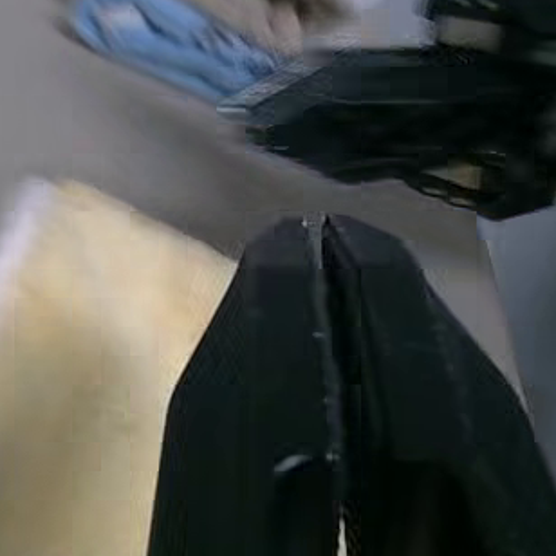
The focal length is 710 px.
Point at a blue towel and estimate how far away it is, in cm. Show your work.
Position in the image: (127, 18)
Opposite edges: (157, 76), (191, 7)
Size in the image = √((191 - 157)² + (76 - 7)²) = 77 px
Physical size ≈ 4.0 cm
Depth = focal length × physical size / size in the image = 710 × 4.0 / 77 = 36.9 cm
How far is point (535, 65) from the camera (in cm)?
17.4
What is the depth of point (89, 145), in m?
0.285
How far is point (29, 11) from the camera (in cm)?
37.4
